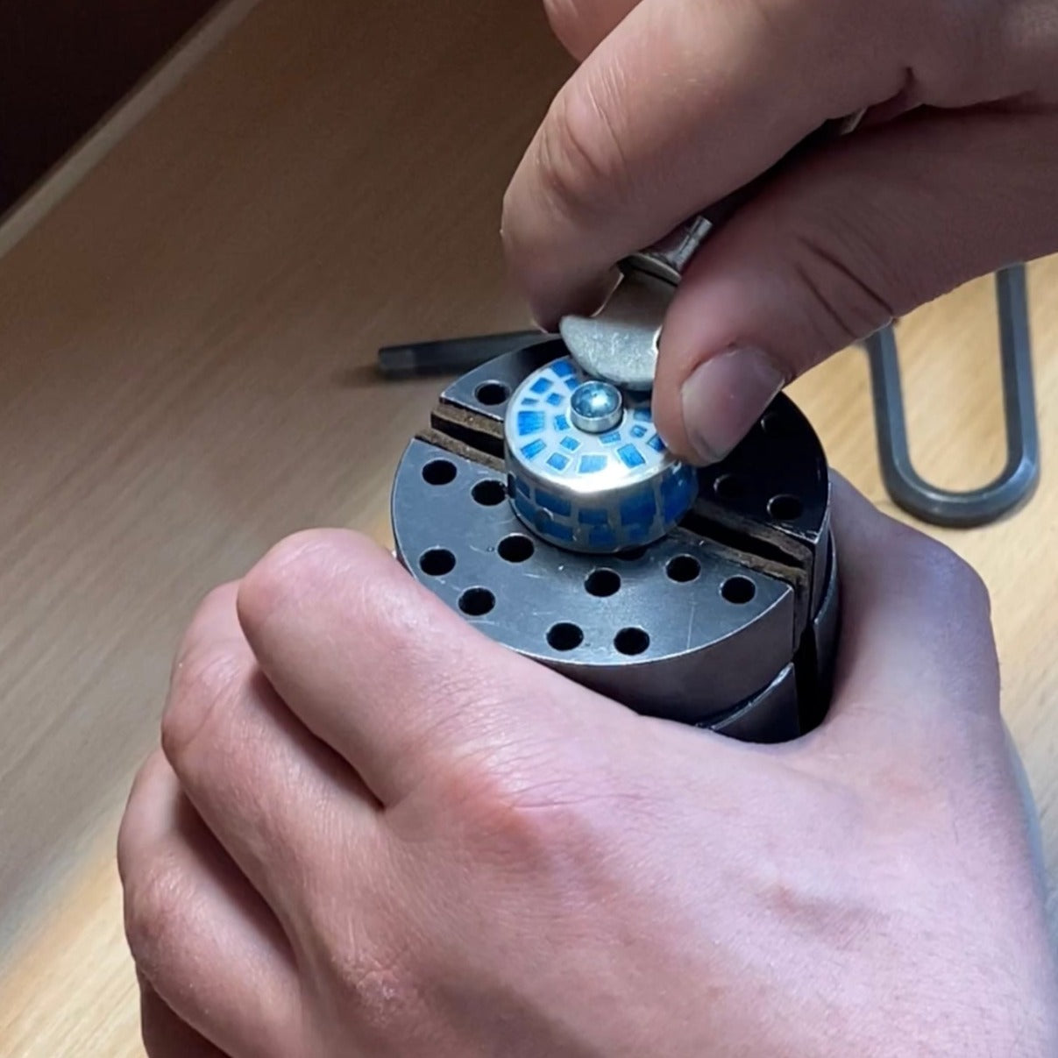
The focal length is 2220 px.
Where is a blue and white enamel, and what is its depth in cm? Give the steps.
Location: (591, 470)
Endpoints: (507, 404), (669, 529)
Size in pixels = sqrt((669 - 507)^2 + (529 - 404)^2) = 205 px
Actual size ≈ 2.6 cm
Depth = focal length * actual size / size in pixels = 2220 * 2.6 / 205 = 28.2 cm
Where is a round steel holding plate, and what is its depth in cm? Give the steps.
Location: (642, 601)
Endpoints: (394, 480), (833, 639)
Size in pixels = sqrt((833 - 394)^2 + (639 - 480)^2) = 467 px
Actual size ≈ 6.0 cm
Depth = focal length * actual size / size in pixels = 2220 * 6.0 / 467 = 28.5 cm
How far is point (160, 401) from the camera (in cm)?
42.1
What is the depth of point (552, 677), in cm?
27.2
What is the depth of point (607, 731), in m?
0.270
